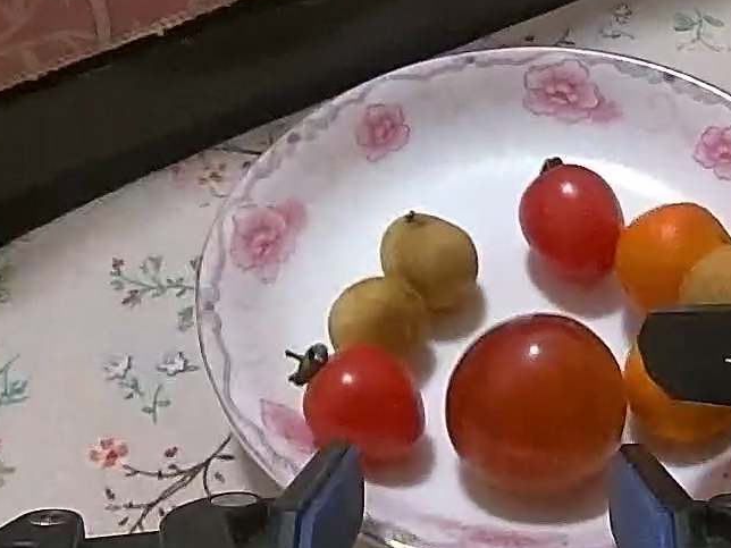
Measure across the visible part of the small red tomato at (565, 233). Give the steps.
Real size ~ 3.1 cm
Edge pixels: (556, 271), (583, 167)
Size in the image = sqrt((583 - 556)**2 + (271 - 167)**2) = 107 px
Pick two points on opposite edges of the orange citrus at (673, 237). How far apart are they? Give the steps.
Real size ~ 3.1 cm
Edge pixels: (625, 292), (701, 207)
Size in the image = sqrt((701 - 625)**2 + (292 - 207)**2) = 114 px
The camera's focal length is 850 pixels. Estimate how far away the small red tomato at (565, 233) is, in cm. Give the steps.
Depth = focal length * real size / size in the image = 850 * 3.1 / 107 = 24.6 cm
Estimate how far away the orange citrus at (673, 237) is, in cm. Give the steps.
Depth = focal length * real size / size in the image = 850 * 3.1 / 114 = 23.1 cm
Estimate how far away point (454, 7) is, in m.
0.330
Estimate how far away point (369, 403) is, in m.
0.197
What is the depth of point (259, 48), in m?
0.296
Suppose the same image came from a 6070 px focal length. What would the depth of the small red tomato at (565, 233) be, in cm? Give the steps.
Depth = focal length * real size / size in the image = 6070 * 3.1 / 107 = 175.9 cm
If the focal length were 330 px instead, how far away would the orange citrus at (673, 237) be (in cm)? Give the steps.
Depth = focal length * real size / size in the image = 330 * 3.1 / 114 = 9.0 cm
